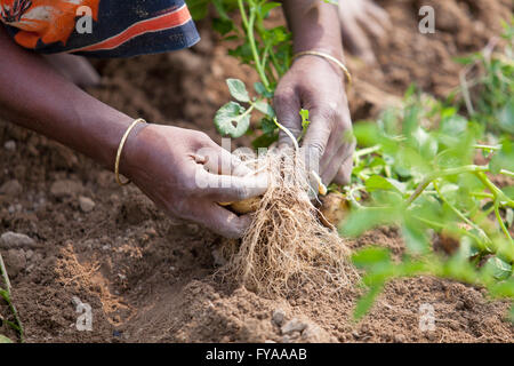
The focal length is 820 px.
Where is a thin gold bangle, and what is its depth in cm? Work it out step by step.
Position in the image: (121, 149)
Opposite edges: (117, 182), (136, 119)
Span in the image = √((136 - 117)² + (182 - 119)²) = 66 px
Actual span ≈ 7.3 cm
Depth = focal length · actual span / span in the image = 820 · 7.3 / 66 = 90.7 cm
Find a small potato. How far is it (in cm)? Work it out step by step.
Position in the image: (243, 206)
Opposite edges: (219, 204), (259, 203)
Span in the image = √((259 - 219)² + (204 - 203)²) = 40 px
Actual span ≈ 4.5 cm
Depth = focal length · actual span / span in the image = 820 · 4.5 / 40 = 92.2 cm
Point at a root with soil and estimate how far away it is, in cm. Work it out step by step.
Position in the image: (288, 238)
Opposite edges: (276, 150), (295, 292)
Span in the image = √((295 - 276)² + (292 - 150)²) = 143 px
Actual span ≈ 16.3 cm
Depth = focal length · actual span / span in the image = 820 · 16.3 / 143 = 93.5 cm
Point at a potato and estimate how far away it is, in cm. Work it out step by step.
Position in the image: (332, 208)
Opposite edges: (327, 227), (338, 192)
Span in the image = √((338 - 327)² + (227 - 192)²) = 37 px
Actual span ≈ 4.4 cm
Depth = focal length · actual span / span in the image = 820 · 4.4 / 37 = 97.5 cm
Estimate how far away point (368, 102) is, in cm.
133.0
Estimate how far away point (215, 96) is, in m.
1.36
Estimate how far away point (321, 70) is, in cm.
103.0
